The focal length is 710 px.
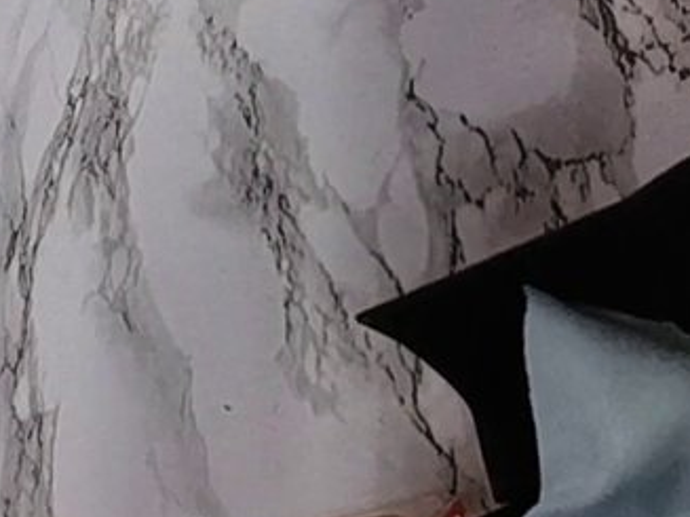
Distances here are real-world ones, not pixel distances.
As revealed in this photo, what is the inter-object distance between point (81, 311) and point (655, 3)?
18.0cm

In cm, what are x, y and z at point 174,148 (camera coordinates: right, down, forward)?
(-5.0, -3.1, 20.2)

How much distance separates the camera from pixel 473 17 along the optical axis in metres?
0.163

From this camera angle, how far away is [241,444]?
0.172 metres

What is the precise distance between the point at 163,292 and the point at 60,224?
5.6 cm

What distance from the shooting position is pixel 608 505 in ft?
0.306

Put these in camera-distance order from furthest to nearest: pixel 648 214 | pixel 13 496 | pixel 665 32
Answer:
pixel 13 496 → pixel 665 32 → pixel 648 214

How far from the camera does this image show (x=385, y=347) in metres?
0.158

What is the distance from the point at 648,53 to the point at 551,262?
7.3cm

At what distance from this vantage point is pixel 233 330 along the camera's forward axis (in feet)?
0.588

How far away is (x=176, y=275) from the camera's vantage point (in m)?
0.192

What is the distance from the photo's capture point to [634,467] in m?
0.094

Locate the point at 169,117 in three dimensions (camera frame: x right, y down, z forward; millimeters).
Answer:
(-53, -41, 206)

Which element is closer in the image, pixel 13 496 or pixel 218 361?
pixel 218 361

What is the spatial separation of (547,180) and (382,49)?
56 millimetres

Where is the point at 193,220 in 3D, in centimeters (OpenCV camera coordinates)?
(-4.2, -1.0, 19.3)

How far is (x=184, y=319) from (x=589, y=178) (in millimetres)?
110

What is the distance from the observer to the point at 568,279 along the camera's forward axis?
98 mm

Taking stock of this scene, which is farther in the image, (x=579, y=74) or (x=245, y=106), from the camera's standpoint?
(x=245, y=106)

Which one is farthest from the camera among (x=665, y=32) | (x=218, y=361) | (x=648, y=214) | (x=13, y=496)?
(x=13, y=496)

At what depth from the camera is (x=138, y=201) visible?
20.5cm

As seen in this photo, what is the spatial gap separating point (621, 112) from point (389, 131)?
5.5cm

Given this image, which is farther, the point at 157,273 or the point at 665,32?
the point at 157,273
